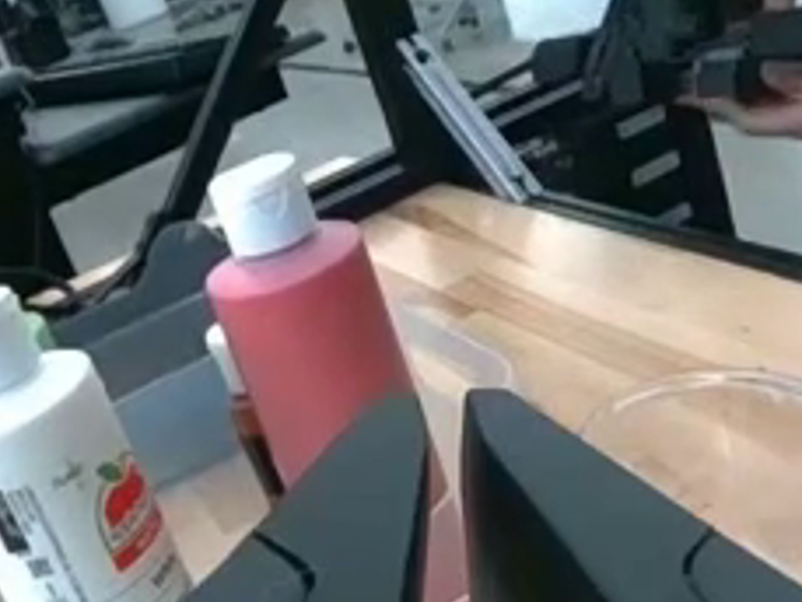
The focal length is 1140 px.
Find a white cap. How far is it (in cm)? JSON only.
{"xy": [264, 204], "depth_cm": 32.7}
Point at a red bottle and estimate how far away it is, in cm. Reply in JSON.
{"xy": [295, 292], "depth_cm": 31.7}
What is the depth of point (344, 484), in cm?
8.2
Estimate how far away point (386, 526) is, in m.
0.07
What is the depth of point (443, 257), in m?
0.70
